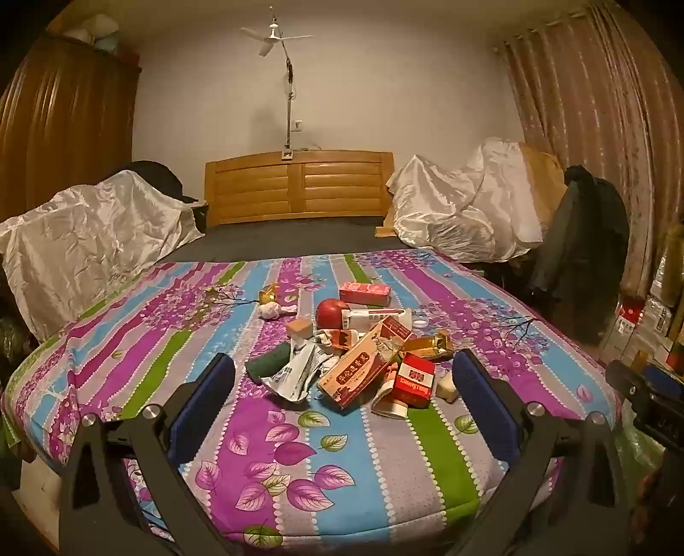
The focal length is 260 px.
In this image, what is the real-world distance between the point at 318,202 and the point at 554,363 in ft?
5.916

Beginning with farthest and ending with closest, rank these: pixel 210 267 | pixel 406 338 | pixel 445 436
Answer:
pixel 210 267 > pixel 406 338 > pixel 445 436

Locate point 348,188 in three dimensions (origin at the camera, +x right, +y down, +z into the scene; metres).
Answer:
(0.025, -0.711, 1.888)

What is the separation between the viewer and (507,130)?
5.864 ft

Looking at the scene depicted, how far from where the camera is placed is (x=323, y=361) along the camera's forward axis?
0.412 metres

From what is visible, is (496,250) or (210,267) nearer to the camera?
(210,267)

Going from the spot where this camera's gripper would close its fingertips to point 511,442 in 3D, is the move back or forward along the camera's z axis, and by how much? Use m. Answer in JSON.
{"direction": "back", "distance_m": 0.070}

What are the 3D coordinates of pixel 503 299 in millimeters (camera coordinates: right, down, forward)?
(441, 45, 638)

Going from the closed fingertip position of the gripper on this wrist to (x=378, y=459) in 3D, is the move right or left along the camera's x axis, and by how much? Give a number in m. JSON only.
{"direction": "right", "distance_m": 0.039}

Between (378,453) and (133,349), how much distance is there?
539 millimetres

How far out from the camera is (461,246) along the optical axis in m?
1.331

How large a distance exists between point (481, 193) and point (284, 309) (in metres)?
1.559

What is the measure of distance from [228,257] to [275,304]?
654mm

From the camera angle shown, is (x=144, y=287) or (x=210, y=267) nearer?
(x=144, y=287)

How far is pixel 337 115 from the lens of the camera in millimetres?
1727

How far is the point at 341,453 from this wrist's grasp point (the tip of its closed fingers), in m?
0.217

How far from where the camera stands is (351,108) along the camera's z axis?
171.7cm

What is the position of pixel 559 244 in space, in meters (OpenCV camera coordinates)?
(1.088, -0.196, 0.992)

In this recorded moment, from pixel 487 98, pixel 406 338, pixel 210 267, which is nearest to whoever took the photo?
pixel 406 338

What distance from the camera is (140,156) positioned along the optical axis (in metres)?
1.587

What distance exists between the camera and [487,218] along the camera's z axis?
136.2 cm

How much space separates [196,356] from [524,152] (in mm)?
2120

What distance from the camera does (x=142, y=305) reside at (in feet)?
2.072

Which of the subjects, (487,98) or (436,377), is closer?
(436,377)

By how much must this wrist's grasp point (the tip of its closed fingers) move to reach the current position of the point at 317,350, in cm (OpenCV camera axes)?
(-4.6, 7.7, 29.9)

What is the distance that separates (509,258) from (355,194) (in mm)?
1181

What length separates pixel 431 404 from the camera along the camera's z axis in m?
0.341
